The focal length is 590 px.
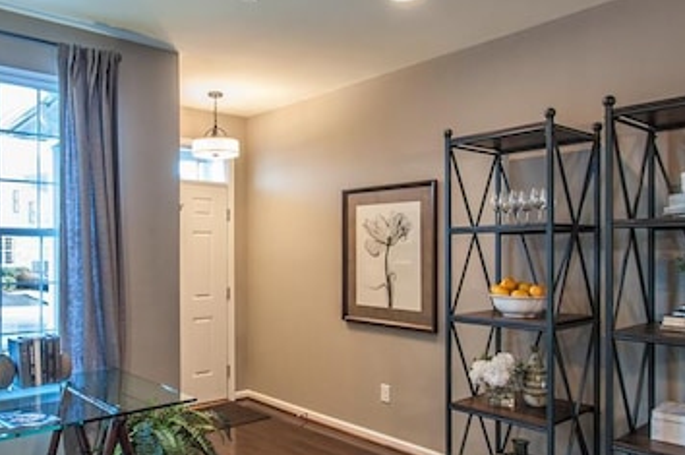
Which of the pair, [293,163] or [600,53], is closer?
[600,53]

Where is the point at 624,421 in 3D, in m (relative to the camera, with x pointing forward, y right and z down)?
(3.08, 1.40, 0.97)

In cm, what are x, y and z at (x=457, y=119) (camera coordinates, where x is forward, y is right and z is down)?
(386, 72, -69)

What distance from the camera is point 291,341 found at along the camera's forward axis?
5.05 metres

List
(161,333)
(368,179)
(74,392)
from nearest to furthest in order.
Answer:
(74,392), (161,333), (368,179)

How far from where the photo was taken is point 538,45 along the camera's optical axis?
3.45m

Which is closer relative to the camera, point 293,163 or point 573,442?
point 573,442

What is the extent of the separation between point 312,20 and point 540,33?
1286mm

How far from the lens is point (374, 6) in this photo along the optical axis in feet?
10.2

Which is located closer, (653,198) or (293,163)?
(653,198)

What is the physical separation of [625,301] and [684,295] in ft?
0.84

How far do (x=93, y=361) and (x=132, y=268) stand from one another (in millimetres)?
579

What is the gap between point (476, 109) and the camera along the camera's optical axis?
12.3 ft

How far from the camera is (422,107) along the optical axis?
4064 millimetres

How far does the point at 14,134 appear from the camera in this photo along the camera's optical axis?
10.4 feet

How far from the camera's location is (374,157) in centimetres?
439

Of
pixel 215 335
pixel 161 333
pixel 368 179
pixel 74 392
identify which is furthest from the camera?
pixel 215 335

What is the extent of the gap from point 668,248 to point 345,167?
7.58ft

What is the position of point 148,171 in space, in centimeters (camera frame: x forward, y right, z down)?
(351, -119, -34)

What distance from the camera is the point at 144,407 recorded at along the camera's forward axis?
2.53 meters

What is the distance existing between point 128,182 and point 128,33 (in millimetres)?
879

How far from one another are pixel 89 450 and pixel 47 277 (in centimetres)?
100

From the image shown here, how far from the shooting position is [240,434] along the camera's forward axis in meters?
4.36
